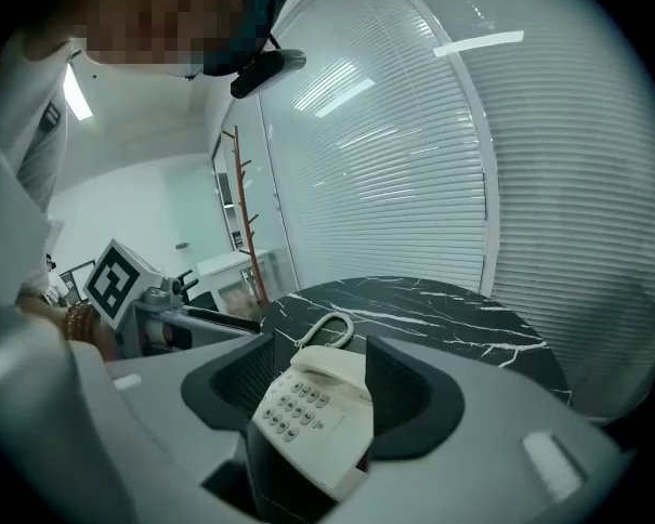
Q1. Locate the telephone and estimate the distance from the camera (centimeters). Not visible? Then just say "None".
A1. [310, 408], 18cm

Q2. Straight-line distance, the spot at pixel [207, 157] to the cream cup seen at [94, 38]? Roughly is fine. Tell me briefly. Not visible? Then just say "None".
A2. None

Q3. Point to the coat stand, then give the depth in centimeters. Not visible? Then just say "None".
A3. [241, 202], 100cm

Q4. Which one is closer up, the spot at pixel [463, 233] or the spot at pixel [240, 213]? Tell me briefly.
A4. The spot at pixel [463, 233] is nearer.

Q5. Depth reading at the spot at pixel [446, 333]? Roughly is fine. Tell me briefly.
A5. 29cm or so.

